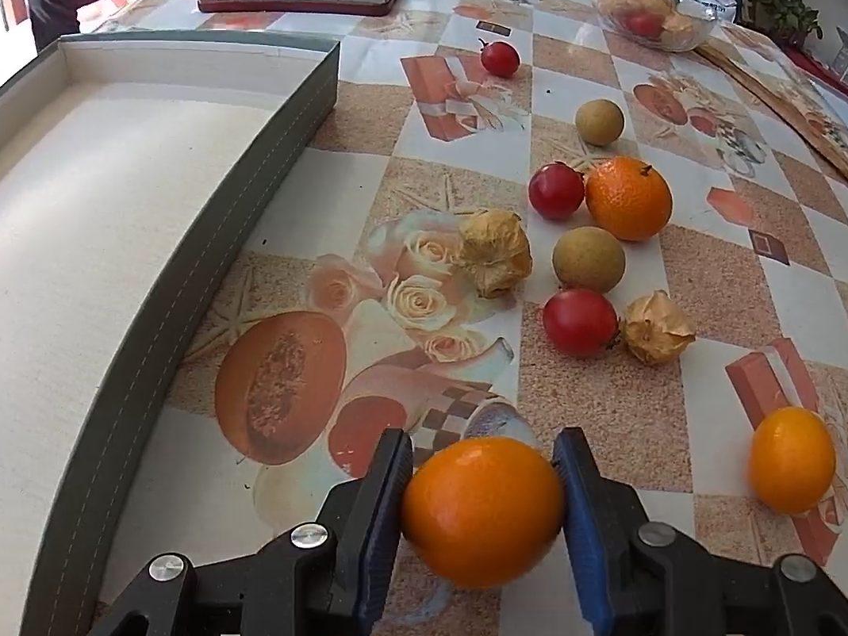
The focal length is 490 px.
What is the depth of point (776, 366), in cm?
18.4
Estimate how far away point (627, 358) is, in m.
0.17
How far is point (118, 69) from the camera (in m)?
0.20
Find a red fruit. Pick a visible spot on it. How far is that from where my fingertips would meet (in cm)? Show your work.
Where the fingertips would meet: at (480, 448), depth ≈ 13.1 cm
Red fruit: at (557, 190), depth ≈ 19.1 cm
Forward = object depth − fingertip depth = 19.1 − 13.1 = 6.0 cm
Right of the fingertips ≈ 3.1 cm
Down from the fingertips ≈ -8.7 cm
Total distance = √(forward² + right² + down²) = √(6.0² + 3.1² + (-8.7)²) = 11.0 cm
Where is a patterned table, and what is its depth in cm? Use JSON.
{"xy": [771, 272], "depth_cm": 21.9}
